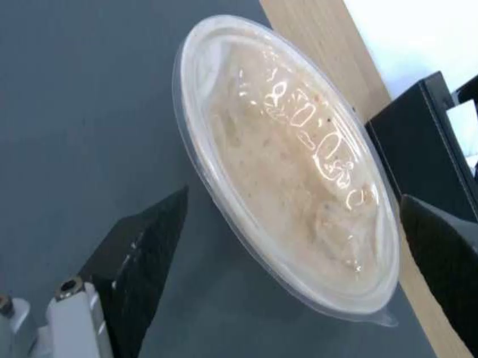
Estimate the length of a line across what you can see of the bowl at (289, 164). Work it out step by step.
Real size ≈ 31.3 cm
Edges: (197, 24), (394, 324)
Size in pixels = √((394 − 197)² + (324 − 24)²) = 359 px
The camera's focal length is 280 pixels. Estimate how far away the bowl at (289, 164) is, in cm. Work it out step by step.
Distance from the camera = focal length × real size / size in pixels = 280 × 31.3 / 359 = 24.4 cm
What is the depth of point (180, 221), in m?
0.121
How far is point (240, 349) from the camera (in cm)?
20.7
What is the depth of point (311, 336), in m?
0.249
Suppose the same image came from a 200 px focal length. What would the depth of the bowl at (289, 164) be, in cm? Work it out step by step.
Distance from the camera = focal length × real size / size in pixels = 200 × 31.3 / 359 = 17.4 cm
